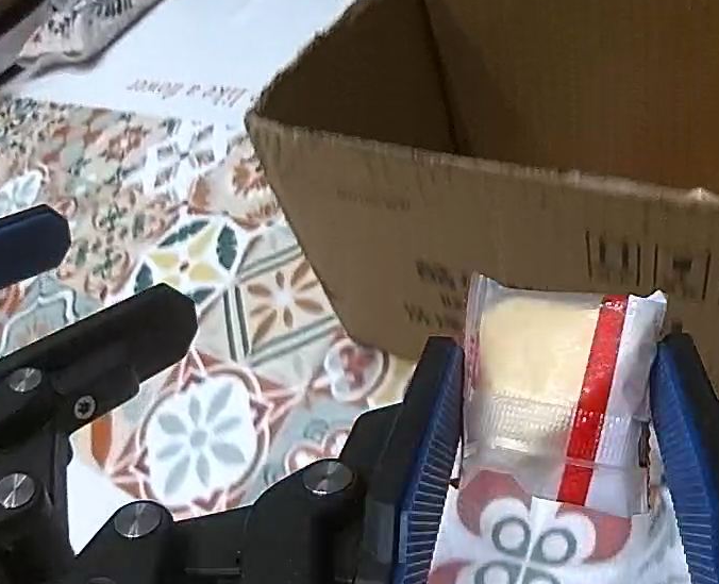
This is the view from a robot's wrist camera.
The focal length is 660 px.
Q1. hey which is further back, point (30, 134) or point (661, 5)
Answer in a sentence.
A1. Seen from the camera, of point (30, 134) and point (661, 5) the further one is point (30, 134).

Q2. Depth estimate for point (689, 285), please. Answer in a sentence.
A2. From the lens, point (689, 285) is about 18.1cm away.

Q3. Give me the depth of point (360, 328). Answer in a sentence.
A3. In camera coordinates, point (360, 328) has a depth of 33.2cm.

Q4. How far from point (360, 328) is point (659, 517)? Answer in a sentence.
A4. The distance of point (659, 517) from point (360, 328) is about 16.8cm.

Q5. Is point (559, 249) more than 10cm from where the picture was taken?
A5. yes

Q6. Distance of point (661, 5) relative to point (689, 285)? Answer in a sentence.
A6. A straight line from point (689, 285) to point (661, 5) would be 15.0cm long.

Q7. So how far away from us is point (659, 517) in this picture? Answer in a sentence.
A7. Seen from the camera, point (659, 517) lies at a depth of 24.8cm.

